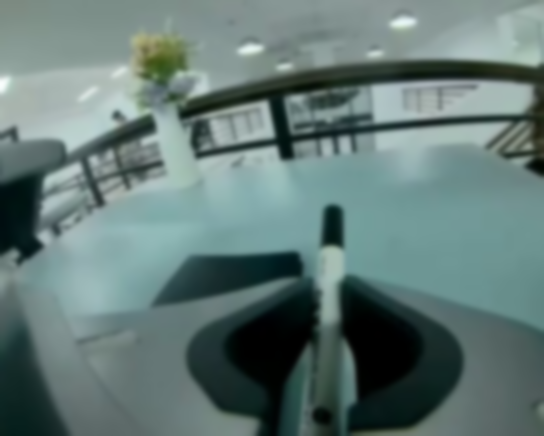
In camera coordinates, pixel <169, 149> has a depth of 55.0 cm.
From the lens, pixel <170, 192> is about 59.5 cm away.
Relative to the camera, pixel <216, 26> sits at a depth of 330.2 cm.
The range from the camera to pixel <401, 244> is 19.8 cm.
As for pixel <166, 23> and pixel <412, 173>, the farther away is pixel <166, 23>.
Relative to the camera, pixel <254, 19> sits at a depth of 326.4 cm.
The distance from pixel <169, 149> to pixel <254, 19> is 484.1 cm.
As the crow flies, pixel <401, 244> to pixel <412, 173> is 21.7 cm.
